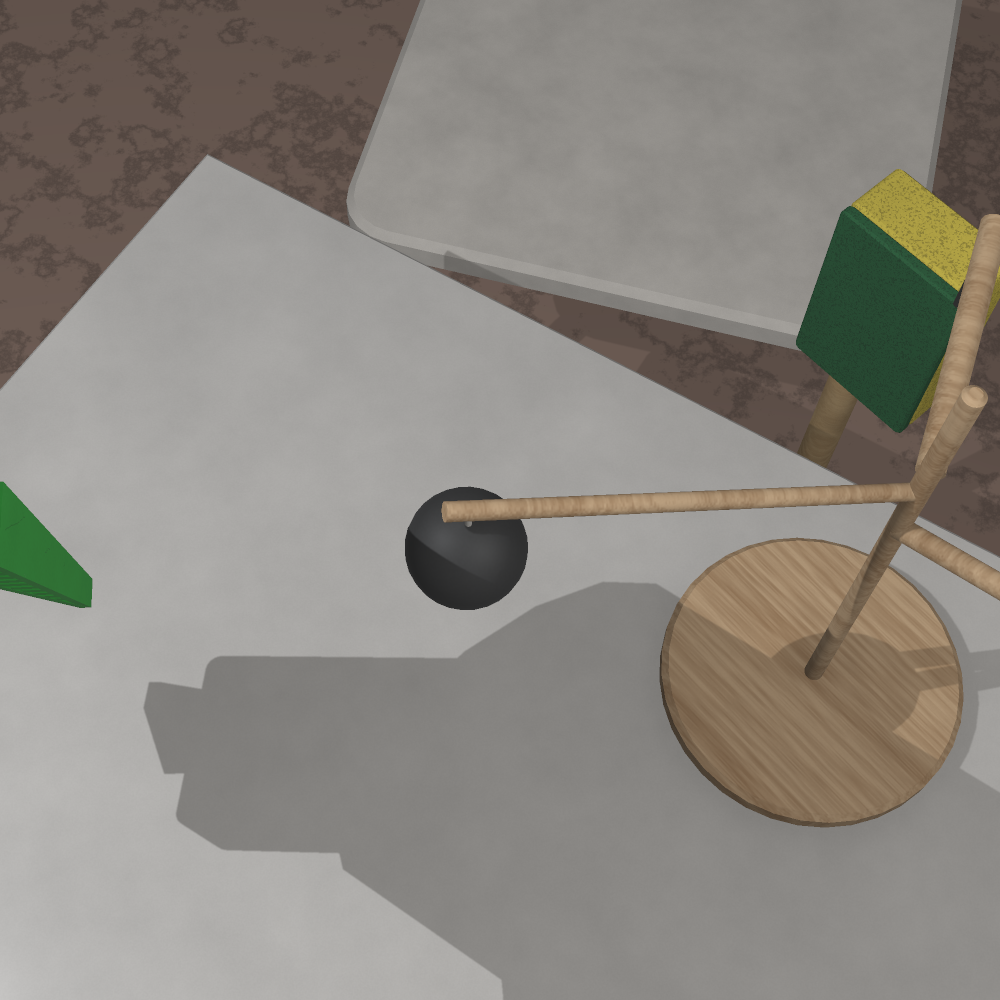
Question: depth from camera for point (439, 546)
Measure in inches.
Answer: 20.3 inches

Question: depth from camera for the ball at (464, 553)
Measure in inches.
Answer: 20.2 inches

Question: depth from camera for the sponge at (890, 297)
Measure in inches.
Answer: 25.9 inches

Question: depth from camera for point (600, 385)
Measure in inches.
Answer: 31.8 inches

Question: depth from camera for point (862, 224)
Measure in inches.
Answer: 25.4 inches

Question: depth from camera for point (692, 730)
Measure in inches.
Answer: 27.9 inches

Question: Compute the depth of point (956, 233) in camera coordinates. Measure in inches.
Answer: 25.3 inches

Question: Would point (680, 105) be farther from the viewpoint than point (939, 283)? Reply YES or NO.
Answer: YES

